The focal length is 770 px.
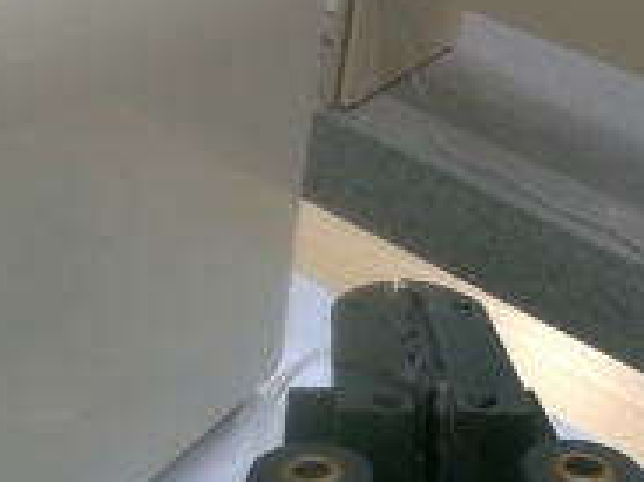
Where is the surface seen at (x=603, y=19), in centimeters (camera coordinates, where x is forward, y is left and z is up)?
(142.4, -51.7, 40.6)

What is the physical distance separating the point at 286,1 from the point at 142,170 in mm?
55

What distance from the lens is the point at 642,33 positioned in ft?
4.592

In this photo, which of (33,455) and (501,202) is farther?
(501,202)

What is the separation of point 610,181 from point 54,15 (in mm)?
1804

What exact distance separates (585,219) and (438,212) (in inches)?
12.99

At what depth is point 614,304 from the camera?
1.451 m

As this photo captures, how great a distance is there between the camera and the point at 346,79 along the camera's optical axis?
6.006 feet

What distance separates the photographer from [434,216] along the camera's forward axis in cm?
159.1

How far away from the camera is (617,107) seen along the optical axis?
207.5 centimetres

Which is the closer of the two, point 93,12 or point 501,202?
point 93,12

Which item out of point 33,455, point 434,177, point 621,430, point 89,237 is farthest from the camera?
point 434,177

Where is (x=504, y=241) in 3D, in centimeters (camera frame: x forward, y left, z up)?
(155.7, -37.2, -0.1)

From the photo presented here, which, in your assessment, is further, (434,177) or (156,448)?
(434,177)

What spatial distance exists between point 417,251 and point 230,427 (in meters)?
1.220

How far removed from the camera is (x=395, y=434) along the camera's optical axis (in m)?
0.081

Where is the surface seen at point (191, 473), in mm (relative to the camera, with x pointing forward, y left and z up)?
(280, 48, -86)

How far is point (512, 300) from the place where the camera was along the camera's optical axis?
4.664 ft

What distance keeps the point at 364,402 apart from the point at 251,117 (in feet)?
0.428

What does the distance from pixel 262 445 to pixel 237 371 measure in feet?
0.137

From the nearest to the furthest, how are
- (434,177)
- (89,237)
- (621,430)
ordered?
1. (89,237)
2. (621,430)
3. (434,177)

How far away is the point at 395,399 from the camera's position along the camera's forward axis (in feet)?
0.274

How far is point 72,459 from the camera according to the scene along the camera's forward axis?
206 mm
